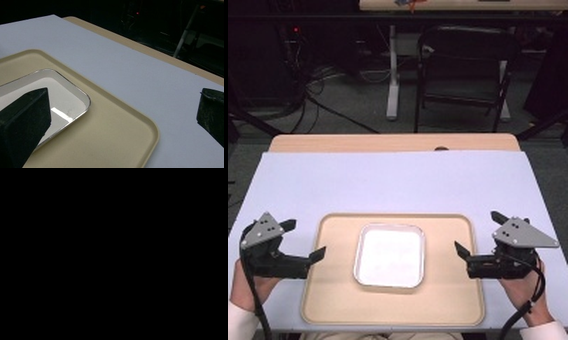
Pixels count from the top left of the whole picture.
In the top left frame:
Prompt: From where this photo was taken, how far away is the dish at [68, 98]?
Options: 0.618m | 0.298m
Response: 0.298m

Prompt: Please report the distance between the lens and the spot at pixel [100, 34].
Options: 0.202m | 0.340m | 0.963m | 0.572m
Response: 0.572m

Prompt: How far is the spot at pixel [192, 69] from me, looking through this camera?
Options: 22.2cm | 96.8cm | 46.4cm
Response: 46.4cm

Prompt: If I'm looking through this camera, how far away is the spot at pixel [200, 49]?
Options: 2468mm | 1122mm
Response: 1122mm

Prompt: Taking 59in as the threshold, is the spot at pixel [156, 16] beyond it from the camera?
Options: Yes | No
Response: Yes

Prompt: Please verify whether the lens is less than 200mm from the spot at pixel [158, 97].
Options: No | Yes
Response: No

